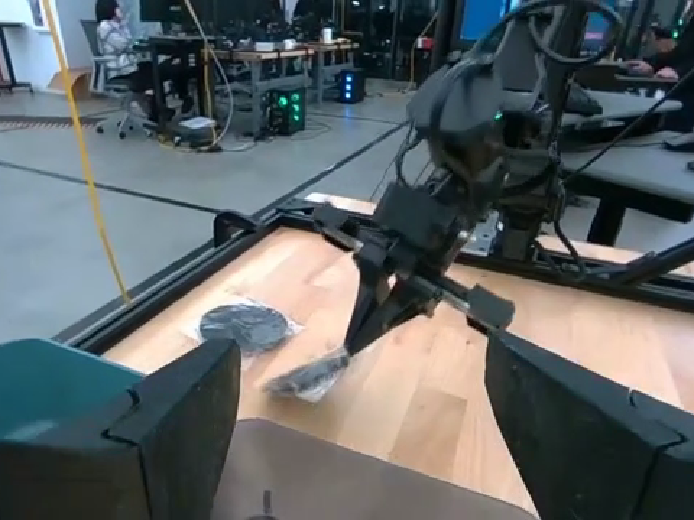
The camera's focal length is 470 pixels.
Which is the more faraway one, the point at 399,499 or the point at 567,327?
The point at 567,327 lies farther out.

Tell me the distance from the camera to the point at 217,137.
Estimated at 441.4 cm.

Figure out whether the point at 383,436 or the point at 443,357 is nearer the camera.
Going with the point at 383,436.

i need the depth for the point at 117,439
Somewhere near 5.6 cm.

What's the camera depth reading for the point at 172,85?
It's 440.4 cm away.

